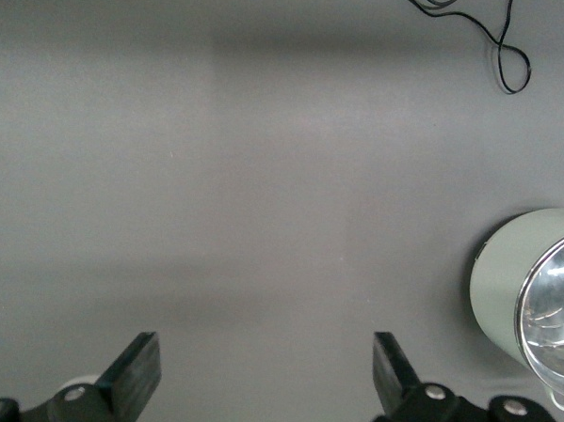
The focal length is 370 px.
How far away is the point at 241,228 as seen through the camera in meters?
0.574

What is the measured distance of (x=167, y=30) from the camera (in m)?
0.531

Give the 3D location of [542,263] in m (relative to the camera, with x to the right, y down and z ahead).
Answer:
(0.337, 0.068, 0.465)

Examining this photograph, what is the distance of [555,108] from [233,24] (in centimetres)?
50.9

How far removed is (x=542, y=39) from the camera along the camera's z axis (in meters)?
0.546

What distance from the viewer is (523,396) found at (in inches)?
24.73

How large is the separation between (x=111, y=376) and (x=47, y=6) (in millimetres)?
604

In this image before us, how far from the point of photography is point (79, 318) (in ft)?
1.927

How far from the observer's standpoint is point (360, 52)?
0.542 m

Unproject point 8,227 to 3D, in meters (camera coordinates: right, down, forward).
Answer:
(-0.427, 0.027, 0.564)

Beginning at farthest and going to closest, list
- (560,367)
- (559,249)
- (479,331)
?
(479,331) > (560,367) > (559,249)

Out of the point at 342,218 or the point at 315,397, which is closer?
the point at 342,218

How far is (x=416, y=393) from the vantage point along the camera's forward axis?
0.104 metres

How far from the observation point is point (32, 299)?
22.88 inches

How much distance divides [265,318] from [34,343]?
38.2cm

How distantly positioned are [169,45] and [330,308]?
0.476 m

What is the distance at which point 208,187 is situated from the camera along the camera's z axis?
1.849 ft

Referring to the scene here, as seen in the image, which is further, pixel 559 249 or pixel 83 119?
pixel 83 119

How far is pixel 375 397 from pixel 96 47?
2.343 feet

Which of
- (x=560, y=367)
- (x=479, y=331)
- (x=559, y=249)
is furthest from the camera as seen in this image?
(x=479, y=331)

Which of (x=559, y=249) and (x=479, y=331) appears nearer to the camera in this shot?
(x=559, y=249)

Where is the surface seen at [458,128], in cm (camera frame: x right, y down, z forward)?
(27.2, -12.8, 56.1)

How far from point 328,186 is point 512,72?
0.329 metres
